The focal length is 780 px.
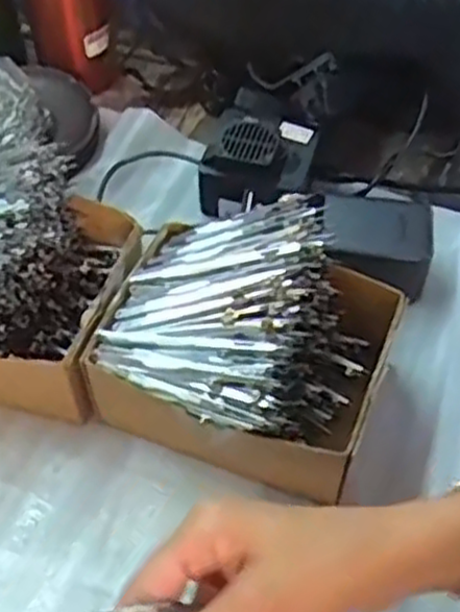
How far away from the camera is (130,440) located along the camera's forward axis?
479 mm

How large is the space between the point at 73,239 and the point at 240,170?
0.13 metres

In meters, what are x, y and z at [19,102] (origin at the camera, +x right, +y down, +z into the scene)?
(-0.155, -0.149, 0.591)

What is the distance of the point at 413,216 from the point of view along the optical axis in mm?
535

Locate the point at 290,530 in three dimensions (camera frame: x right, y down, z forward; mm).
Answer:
(24, 89, 307)

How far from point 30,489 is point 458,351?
27.7 cm

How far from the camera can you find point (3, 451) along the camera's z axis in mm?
467

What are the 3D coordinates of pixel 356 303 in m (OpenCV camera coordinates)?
(0.079, -0.001, 0.487)

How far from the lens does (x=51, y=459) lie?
467 mm

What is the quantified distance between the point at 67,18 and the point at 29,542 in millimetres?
401

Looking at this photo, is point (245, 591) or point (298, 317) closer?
point (245, 591)

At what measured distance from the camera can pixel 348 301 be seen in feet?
1.60

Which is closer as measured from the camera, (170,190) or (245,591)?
(245,591)

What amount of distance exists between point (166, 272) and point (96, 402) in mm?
92

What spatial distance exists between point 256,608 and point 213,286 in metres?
0.20

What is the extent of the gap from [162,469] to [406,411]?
0.15 metres

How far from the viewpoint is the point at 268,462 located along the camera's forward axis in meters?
0.46

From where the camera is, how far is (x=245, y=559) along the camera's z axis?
0.30 metres

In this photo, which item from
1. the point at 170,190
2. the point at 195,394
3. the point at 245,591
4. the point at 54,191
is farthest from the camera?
the point at 170,190

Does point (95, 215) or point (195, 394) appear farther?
point (95, 215)

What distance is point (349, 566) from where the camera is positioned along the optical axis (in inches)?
11.59

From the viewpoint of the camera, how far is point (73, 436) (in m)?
0.48

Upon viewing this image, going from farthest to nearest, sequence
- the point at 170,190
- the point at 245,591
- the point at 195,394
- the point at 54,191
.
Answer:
the point at 170,190
the point at 54,191
the point at 195,394
the point at 245,591
